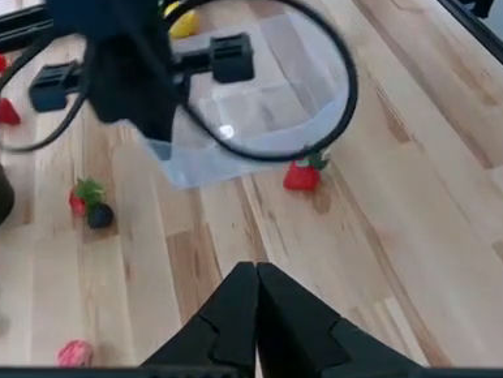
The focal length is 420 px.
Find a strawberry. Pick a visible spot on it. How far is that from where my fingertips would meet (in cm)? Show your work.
Where the fingertips would meet: pixel (262, 285), depth ~ 11.0 cm
Strawberry: pixel (302, 176), depth ~ 39.9 cm
Forward = object depth - fingertip depth = 39.9 - 11.0 = 28.9 cm
Right of the fingertips ~ 6.5 cm
Down from the fingertips ~ -5.2 cm
Distance = sqrt(forward**2 + right**2 + down**2) = sqrt(28.9**2 + 6.5**2 + (-5.2)**2) = 30.1 cm
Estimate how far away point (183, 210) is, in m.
0.414
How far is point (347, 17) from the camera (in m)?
0.540
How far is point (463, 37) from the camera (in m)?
0.487
